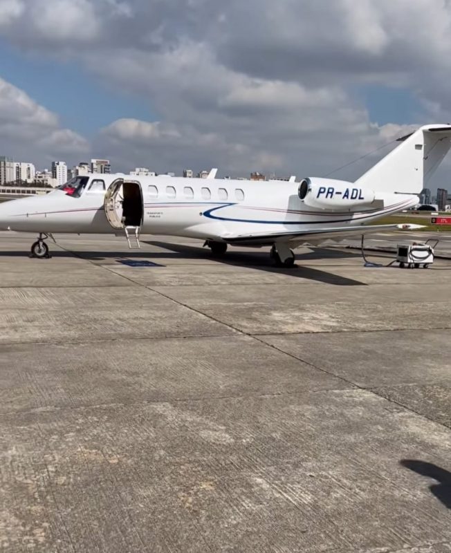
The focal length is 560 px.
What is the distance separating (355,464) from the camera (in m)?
3.96

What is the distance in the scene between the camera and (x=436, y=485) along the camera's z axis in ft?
12.1

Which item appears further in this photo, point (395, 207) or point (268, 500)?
point (395, 207)

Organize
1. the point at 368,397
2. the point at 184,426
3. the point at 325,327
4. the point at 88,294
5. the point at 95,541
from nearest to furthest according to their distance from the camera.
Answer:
the point at 95,541, the point at 184,426, the point at 368,397, the point at 325,327, the point at 88,294

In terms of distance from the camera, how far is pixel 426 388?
5.73 meters

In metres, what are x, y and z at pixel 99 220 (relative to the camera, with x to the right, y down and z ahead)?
(-3.70, -1.65, 16.33)

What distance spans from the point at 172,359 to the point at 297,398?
70.2 inches

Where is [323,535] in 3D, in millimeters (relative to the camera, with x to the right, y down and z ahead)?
(541, 1432, 3082)

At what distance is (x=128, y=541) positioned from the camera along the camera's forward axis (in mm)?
2961

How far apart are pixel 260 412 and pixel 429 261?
1467cm

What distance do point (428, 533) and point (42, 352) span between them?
478 cm

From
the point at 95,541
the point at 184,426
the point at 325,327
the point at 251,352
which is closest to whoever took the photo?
the point at 95,541

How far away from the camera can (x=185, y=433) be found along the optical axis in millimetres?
4371

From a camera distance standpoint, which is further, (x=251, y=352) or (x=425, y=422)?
(x=251, y=352)

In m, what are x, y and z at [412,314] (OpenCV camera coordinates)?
(3.34, 0.69, 9.95)

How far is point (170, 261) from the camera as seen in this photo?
57.0ft

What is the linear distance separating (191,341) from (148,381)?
1.79 meters

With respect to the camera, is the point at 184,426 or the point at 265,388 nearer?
the point at 184,426

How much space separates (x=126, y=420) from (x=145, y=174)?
14.9 m

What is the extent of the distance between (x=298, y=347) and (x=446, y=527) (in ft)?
13.7

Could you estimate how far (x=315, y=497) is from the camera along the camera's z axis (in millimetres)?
3480

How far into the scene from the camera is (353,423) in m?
4.72

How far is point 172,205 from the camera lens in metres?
17.0
